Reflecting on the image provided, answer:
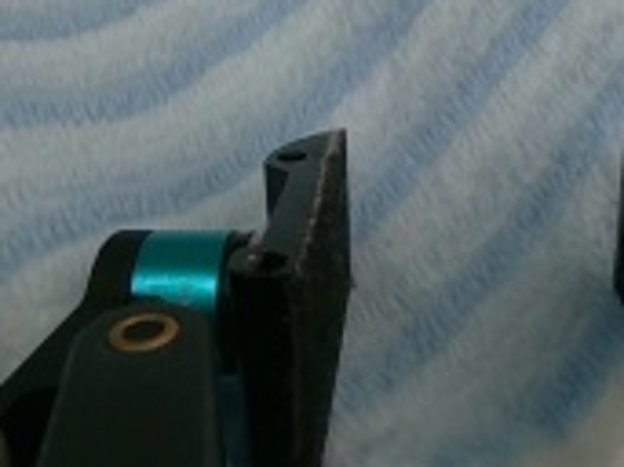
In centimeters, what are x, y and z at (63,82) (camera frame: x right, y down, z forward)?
(-3.9, -2.4, 13.0)

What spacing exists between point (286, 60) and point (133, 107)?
0.084ft

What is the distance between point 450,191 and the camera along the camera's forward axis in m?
0.113

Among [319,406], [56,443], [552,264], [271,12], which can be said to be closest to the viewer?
[56,443]

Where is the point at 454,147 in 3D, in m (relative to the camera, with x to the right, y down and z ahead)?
(0.021, -0.013, 0.115)

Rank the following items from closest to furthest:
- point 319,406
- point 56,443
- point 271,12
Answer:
point 56,443
point 319,406
point 271,12

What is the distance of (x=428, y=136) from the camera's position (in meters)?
0.118

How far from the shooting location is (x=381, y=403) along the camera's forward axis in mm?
97

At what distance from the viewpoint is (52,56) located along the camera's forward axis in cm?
13.3

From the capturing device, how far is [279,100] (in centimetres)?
12.7

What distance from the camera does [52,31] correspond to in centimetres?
13.8

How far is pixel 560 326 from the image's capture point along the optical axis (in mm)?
99

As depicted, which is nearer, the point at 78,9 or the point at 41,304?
the point at 41,304

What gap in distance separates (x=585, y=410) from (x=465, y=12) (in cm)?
6.2

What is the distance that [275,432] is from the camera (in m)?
0.077

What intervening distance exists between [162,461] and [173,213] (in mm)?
61

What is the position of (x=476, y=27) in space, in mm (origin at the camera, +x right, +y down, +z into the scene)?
(26, -32, 119)

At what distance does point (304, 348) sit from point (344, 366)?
0.026 meters

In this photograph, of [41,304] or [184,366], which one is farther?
[41,304]

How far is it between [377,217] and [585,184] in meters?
0.030

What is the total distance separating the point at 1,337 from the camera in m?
0.099

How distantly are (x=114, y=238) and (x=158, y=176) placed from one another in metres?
0.035

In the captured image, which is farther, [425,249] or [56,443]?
[425,249]
